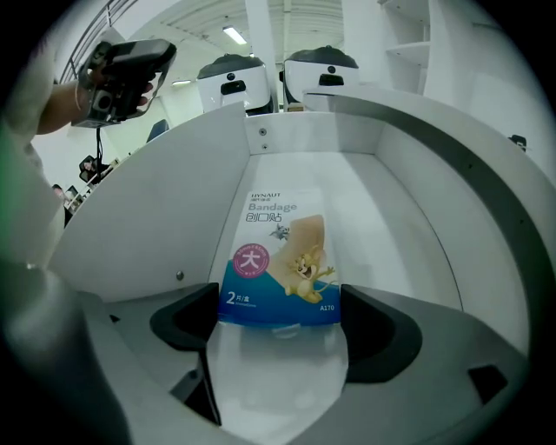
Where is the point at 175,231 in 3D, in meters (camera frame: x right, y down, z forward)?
(-0.072, 0.008, 0.079)

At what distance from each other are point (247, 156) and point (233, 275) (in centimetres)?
22.4

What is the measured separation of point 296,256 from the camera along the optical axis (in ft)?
0.298

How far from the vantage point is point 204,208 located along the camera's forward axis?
0.115m

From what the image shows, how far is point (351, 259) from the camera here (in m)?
0.113

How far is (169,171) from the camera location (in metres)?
0.072

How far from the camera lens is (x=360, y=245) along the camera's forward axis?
12.0 centimetres

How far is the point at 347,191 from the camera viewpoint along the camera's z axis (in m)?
0.168

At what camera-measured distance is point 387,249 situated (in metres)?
0.113

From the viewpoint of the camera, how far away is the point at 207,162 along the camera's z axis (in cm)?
11.5

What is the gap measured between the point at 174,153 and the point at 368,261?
0.617 feet

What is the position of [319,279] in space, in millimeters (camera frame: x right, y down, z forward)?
(27, 38, 79)

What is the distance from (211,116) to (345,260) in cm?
20.3

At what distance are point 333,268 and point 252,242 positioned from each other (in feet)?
0.204

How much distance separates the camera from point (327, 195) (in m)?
0.166

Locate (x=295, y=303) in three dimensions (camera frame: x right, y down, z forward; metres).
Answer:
(0.011, 0.049, 0.070)

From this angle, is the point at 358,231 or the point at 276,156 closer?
the point at 358,231

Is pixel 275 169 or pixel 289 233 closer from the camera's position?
pixel 289 233

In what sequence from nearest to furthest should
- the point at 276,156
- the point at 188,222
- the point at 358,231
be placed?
the point at 188,222 < the point at 358,231 < the point at 276,156

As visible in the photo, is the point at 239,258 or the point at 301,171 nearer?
the point at 239,258

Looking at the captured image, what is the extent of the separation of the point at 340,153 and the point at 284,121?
130mm

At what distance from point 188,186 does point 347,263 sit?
0.507 feet

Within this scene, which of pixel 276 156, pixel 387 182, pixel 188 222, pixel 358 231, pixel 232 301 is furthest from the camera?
pixel 276 156
